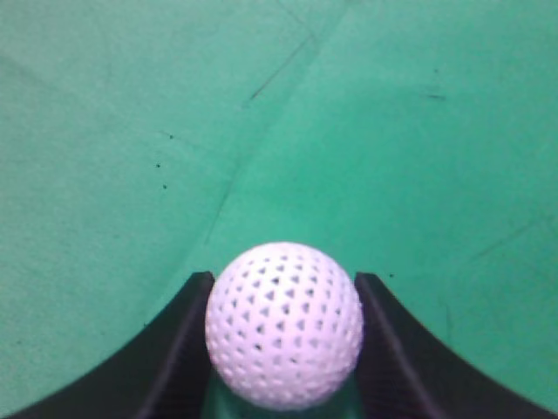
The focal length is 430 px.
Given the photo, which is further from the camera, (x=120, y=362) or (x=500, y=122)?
(x=500, y=122)

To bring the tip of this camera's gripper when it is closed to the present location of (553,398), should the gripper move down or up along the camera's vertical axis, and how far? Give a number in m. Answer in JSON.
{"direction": "down", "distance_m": 0.031}

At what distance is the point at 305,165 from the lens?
0.460 ft

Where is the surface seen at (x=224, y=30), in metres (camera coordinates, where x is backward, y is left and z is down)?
(-0.146, 0.019, -0.056)

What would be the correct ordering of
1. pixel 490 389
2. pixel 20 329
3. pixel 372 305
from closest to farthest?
pixel 490 389, pixel 372 305, pixel 20 329

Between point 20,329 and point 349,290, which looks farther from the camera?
point 20,329

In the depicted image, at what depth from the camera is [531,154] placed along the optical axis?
5.61 inches

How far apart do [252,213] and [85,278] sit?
5.6 cm

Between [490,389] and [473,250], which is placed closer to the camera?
[490,389]

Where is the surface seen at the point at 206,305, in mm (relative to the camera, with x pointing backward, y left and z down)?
(-99, 17, 26)

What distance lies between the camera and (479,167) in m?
0.14

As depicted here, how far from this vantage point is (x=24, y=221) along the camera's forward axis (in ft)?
0.45

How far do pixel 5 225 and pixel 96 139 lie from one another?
0.127ft

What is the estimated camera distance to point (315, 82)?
0.474 ft

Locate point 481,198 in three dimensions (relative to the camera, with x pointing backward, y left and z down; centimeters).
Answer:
(-14.0, -6.6, 0.1)

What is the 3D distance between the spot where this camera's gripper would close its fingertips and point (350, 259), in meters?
0.03

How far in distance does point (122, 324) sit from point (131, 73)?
3.18 inches

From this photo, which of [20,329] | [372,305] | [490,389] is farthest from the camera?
[20,329]

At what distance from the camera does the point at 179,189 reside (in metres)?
0.14

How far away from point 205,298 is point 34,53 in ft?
0.34

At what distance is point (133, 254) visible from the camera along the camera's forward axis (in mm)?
136

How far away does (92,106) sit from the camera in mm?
142

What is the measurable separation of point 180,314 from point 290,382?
0.03 m

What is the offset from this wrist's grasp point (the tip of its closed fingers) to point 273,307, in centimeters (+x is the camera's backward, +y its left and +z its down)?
(2.8, 0.4, -0.7)

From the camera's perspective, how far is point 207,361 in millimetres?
102

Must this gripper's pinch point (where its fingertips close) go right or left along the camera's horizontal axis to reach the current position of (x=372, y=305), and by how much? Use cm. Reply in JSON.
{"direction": "right", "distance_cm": 1.9}

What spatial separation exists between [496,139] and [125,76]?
0.408 feet
